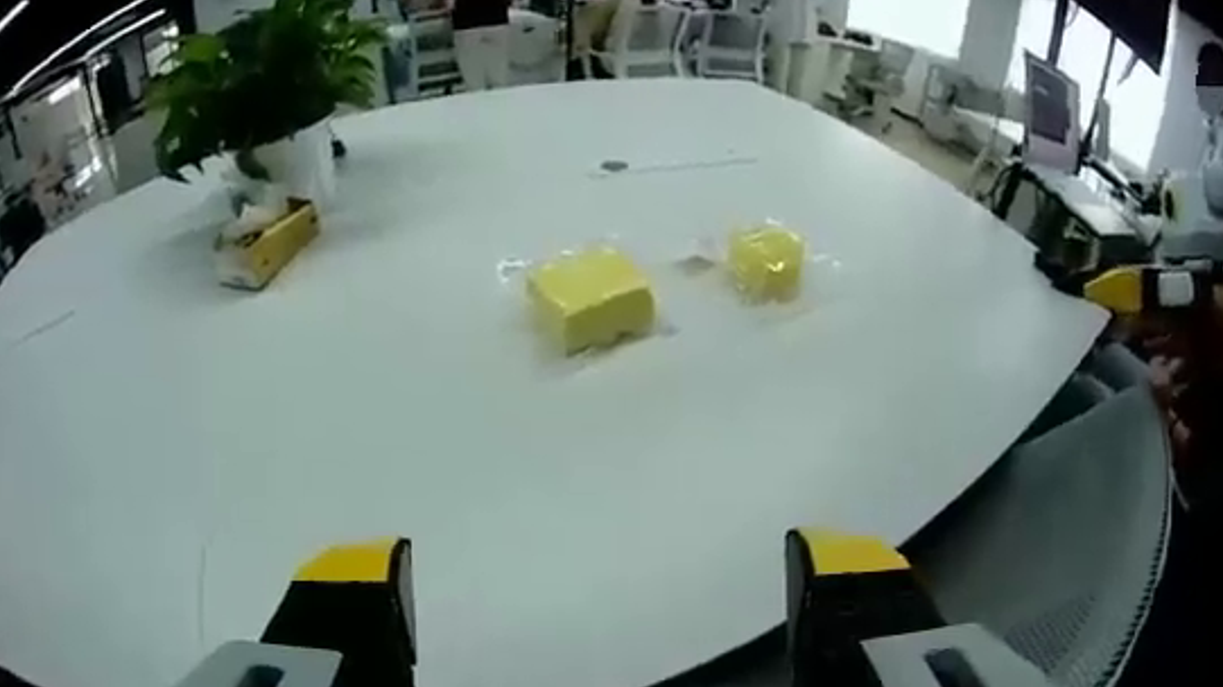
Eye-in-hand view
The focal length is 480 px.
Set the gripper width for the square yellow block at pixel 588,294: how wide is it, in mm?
94 millimetres.

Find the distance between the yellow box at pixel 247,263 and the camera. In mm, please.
425 millimetres.

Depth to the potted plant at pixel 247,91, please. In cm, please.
40 centimetres.

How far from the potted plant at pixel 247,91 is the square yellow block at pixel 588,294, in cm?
48 centimetres.

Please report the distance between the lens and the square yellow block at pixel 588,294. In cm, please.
39 centimetres.

